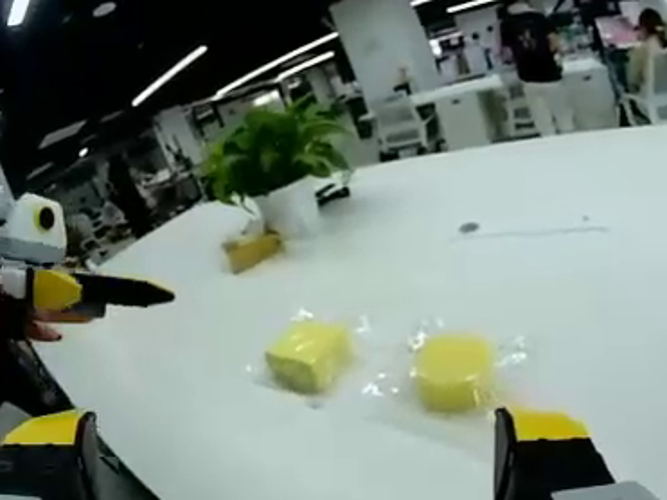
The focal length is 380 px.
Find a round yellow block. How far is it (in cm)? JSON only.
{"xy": [453, 362], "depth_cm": 31.4}
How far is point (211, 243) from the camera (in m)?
1.211
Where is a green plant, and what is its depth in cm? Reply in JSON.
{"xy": [274, 148], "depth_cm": 82.9}
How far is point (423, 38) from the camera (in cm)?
465.9
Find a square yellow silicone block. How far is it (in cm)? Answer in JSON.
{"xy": [310, 355], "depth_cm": 41.3}
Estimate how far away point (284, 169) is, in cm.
85.1
